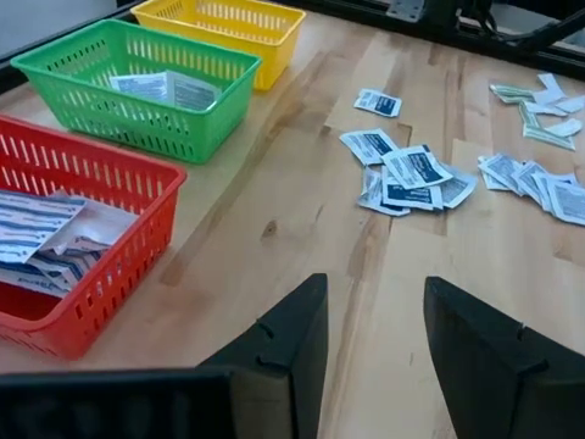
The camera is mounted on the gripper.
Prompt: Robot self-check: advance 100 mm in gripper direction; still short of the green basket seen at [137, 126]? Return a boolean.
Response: true

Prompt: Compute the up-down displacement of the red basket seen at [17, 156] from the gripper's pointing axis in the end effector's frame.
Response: up by 11 mm

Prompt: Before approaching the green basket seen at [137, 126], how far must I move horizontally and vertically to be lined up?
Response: left by 169 mm and up by 23 mm

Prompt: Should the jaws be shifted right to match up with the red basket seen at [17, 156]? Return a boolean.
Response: false

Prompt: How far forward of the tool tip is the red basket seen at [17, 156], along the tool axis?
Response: 148 mm

